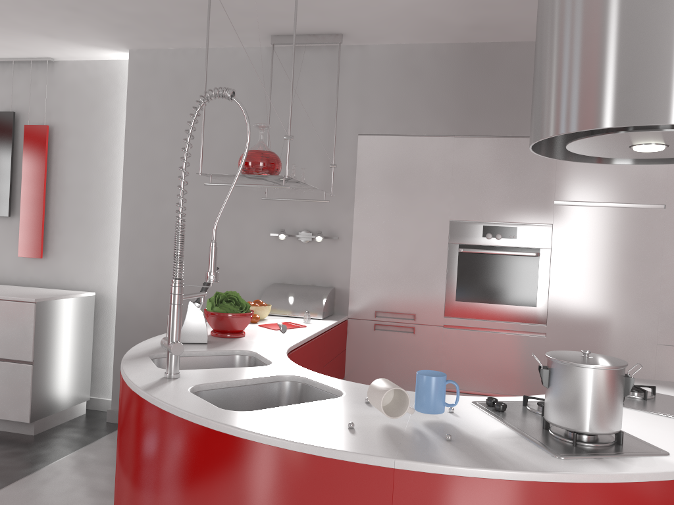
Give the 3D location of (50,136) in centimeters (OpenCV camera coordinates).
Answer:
(-217, -88, 443)

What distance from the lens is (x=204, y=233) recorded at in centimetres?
393

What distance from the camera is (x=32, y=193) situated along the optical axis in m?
4.40

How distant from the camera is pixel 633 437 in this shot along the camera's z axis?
1471 millimetres

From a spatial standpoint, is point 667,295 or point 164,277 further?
point 164,277

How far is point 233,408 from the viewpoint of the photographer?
1.85 meters

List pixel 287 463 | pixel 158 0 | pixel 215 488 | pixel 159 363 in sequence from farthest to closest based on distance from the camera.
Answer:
1. pixel 158 0
2. pixel 159 363
3. pixel 215 488
4. pixel 287 463

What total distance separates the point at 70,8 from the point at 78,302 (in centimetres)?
192

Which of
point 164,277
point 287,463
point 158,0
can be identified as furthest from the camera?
point 164,277

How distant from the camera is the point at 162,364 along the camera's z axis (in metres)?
2.23

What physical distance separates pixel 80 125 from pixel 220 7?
176 cm

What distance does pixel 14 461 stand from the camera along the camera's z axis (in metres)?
3.31

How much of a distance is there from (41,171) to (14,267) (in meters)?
0.79

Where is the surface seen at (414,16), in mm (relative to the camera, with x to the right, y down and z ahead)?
(424, -1294, 3201)

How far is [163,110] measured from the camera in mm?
3993

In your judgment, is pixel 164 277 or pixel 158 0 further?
pixel 164 277

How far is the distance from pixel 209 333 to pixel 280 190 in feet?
3.37

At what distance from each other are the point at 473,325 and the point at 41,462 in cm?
262

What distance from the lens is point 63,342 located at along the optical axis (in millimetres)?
3959

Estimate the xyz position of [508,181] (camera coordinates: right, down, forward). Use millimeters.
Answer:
(1028, -424, 3500)

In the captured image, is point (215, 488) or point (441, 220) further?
point (441, 220)

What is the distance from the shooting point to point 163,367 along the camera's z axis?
2235 mm

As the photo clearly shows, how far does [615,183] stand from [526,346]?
3.55ft
